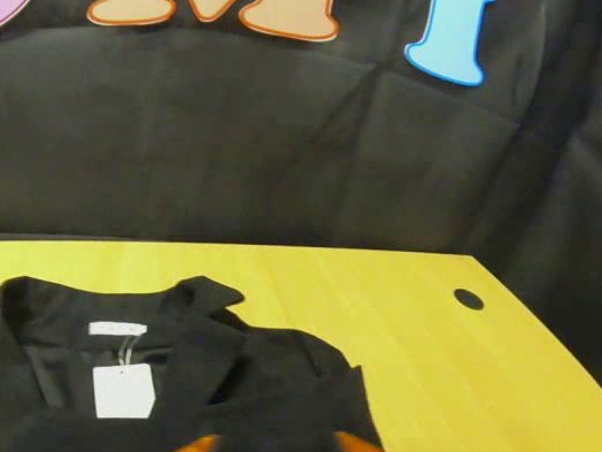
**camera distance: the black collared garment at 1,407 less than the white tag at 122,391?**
yep

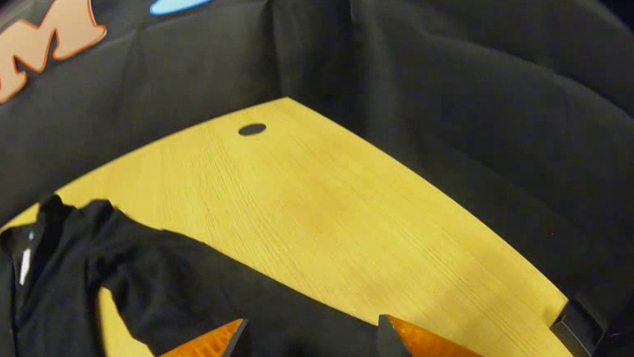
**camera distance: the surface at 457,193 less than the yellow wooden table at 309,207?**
nope

